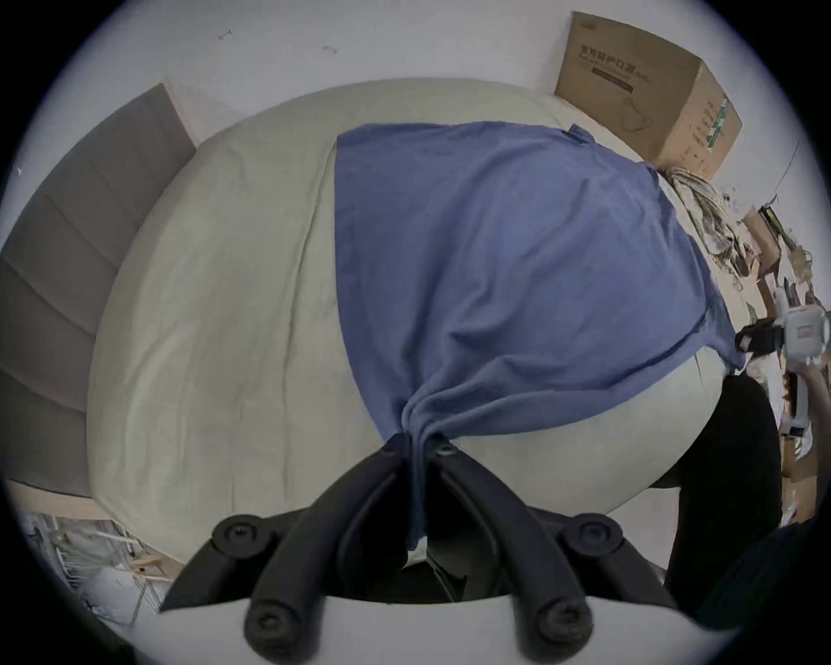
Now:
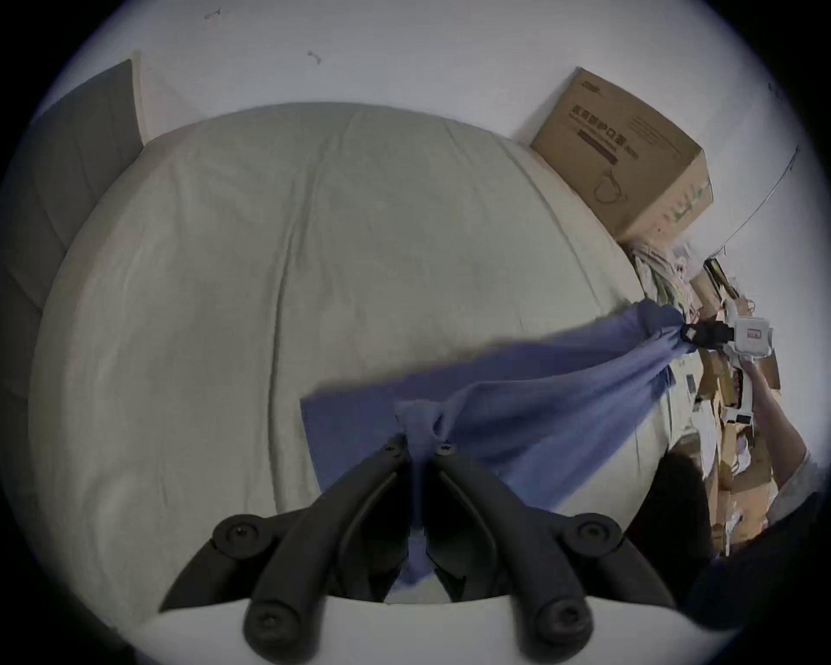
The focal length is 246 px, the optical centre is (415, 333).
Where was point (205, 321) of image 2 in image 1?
[266, 215]
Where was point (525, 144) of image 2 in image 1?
[549, 92]
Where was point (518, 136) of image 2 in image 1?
[541, 85]
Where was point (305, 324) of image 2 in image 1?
[337, 201]
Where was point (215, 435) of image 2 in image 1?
[261, 274]
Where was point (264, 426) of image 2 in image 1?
[298, 260]
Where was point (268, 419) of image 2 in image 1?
[302, 255]
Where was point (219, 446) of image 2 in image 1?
[262, 280]
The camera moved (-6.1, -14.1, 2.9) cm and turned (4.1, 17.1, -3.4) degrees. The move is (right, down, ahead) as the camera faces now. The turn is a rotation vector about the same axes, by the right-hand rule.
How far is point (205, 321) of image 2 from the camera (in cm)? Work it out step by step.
In image 1: (266, 215)
Lens distortion: too large to triangulate
Depth ≈ 17.4 cm
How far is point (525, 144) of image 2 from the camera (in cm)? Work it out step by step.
In image 1: (549, 92)
Lens distortion: too large to triangulate
Depth ≈ 84.9 cm
